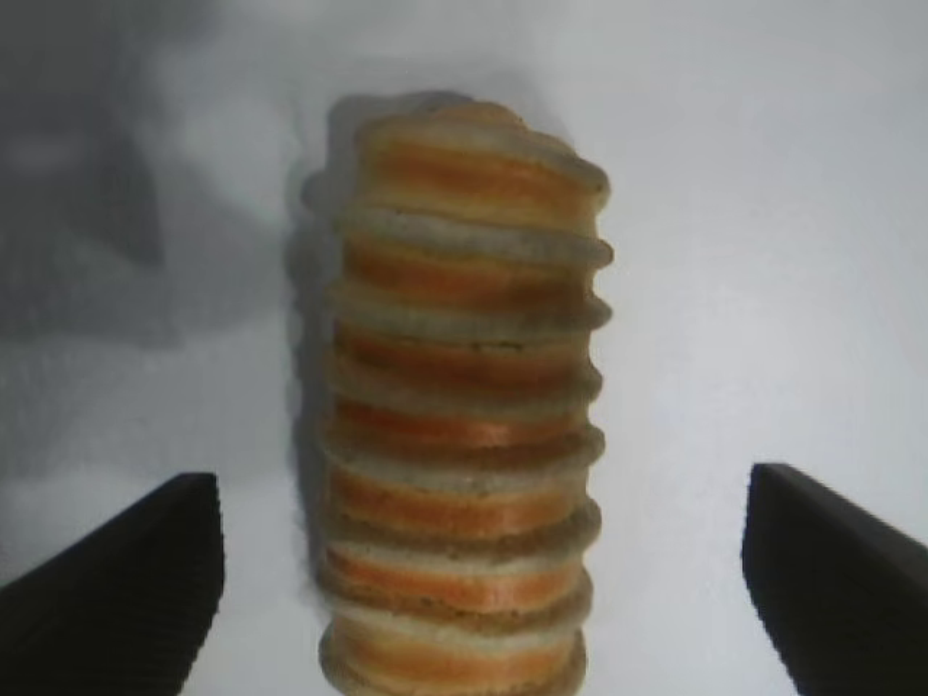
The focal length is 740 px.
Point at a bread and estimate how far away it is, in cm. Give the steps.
Position in the image: (461, 445)
Opposite edges: (334, 396), (587, 406)
Size in pixels = √((587 - 334)² + (406 - 396)²) = 253 px
Actual size ≈ 4.5 cm
Depth = focal length · actual size / size in pixels = 740 · 4.5 / 253 = 13.2 cm
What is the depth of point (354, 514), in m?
0.128
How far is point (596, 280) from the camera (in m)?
0.159
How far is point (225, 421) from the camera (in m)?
0.159
